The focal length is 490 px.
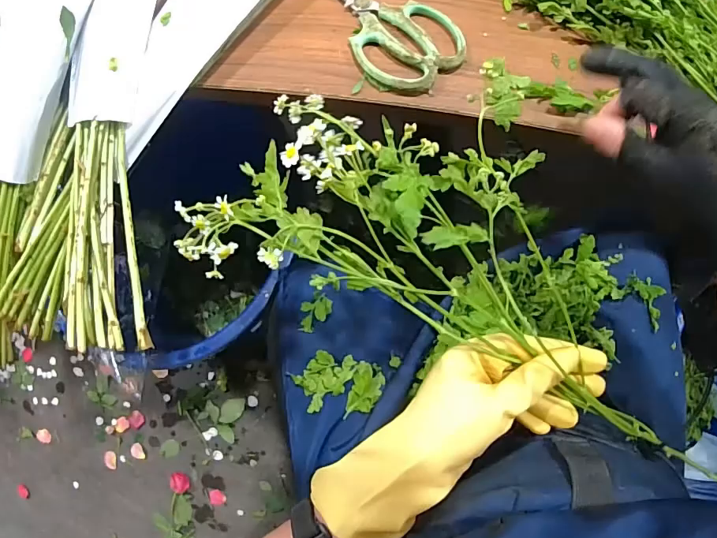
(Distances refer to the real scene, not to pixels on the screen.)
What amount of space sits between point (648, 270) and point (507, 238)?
17.4cm

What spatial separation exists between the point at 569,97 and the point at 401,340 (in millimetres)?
294

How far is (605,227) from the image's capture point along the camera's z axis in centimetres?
52.4

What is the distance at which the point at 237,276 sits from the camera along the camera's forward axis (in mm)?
1048

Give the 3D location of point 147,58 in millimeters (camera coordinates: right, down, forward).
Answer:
(-186, -182, 368)

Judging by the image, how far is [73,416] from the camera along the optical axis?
1.07 meters

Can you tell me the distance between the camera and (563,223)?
1.752 feet

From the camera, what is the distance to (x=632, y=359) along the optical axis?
1.463 ft

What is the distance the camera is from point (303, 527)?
300 millimetres

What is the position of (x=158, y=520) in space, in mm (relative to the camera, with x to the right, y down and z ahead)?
(-478, 629, 1000)

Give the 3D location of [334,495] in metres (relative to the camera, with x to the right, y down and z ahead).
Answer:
(-0.015, 0.152, 0.299)

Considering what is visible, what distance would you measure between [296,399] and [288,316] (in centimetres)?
10.0

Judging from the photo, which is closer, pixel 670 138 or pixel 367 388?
pixel 670 138

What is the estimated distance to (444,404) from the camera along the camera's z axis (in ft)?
1.00

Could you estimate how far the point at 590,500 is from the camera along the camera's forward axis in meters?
0.26

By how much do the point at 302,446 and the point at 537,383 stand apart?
26.6 cm

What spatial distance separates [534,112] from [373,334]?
277 millimetres

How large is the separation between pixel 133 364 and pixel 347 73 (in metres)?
0.47

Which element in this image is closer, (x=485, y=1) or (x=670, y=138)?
(x=670, y=138)

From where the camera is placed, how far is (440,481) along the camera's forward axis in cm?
30.4
